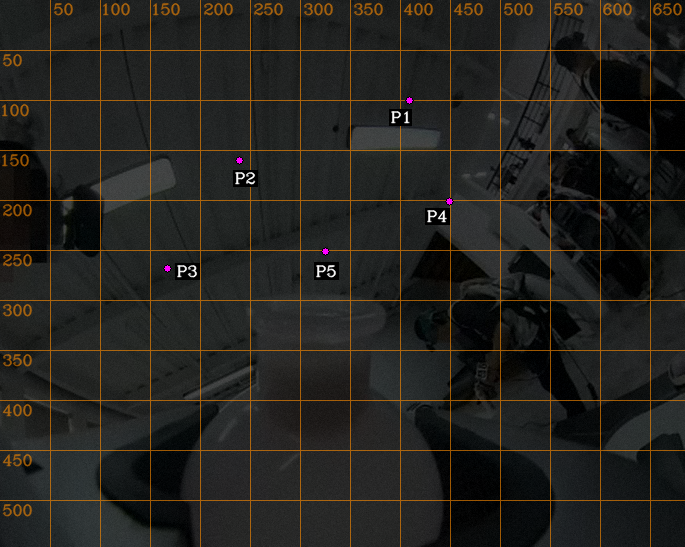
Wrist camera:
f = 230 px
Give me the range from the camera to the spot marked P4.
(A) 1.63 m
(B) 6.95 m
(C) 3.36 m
(C)
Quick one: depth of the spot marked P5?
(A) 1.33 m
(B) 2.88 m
(B)
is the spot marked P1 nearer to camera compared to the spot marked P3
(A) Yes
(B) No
(B)
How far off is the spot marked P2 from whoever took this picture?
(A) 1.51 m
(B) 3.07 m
(A)
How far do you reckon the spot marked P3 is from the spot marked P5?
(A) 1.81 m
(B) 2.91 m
(A)
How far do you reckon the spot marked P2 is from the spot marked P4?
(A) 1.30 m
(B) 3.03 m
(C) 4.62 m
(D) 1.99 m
(B)
